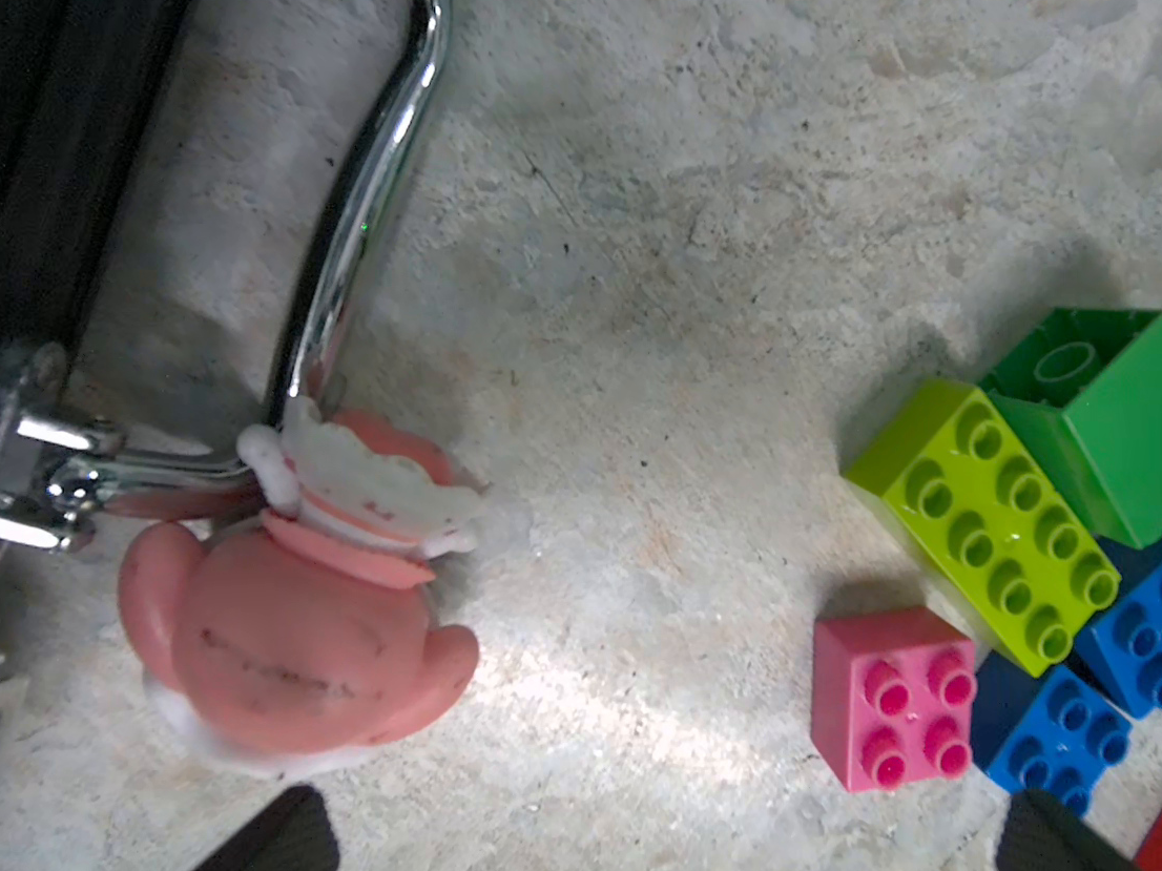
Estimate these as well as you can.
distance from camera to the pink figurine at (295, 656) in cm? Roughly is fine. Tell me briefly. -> Close to 11 cm.
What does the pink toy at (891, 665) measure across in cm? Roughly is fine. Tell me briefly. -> The pink toy at (891, 665): about 4 cm.
